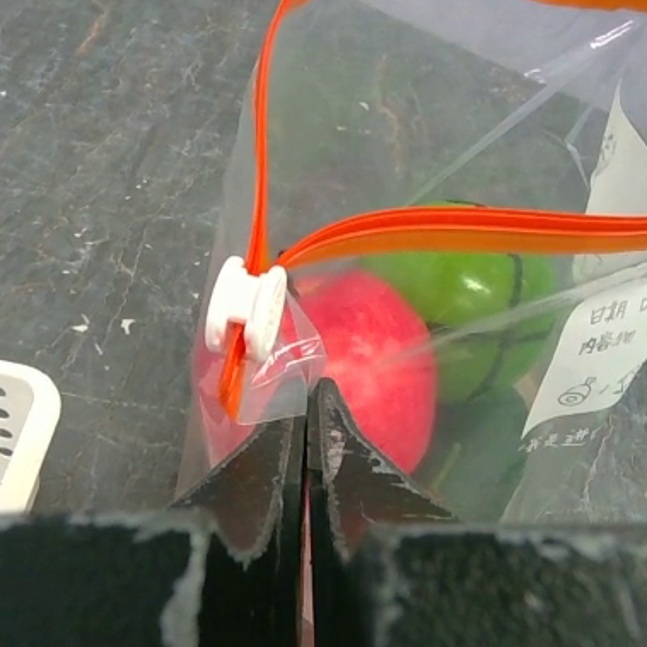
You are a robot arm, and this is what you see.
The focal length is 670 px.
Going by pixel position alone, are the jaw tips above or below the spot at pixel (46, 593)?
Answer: above
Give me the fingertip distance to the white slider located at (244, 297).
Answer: ~5 cm
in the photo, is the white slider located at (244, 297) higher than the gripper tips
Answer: yes
